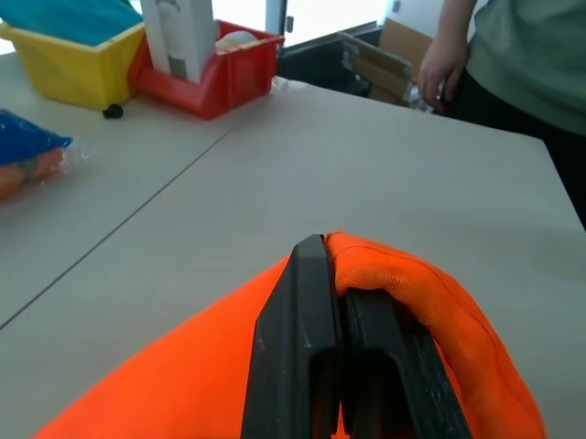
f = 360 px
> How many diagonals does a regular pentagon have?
A regular pentagon has five diagonals.
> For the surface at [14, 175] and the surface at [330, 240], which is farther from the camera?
surface at [14, 175]
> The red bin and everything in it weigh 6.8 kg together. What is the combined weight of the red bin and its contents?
Together they weigh 6.8 kg.
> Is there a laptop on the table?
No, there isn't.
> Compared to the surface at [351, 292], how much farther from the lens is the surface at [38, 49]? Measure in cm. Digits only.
31.1
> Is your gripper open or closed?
My gripper is closed, pinching the cloth.
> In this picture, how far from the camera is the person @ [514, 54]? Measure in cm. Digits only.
55.8
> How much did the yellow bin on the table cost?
Can't tell from the photo.
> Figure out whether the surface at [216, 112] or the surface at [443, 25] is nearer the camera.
surface at [216, 112]
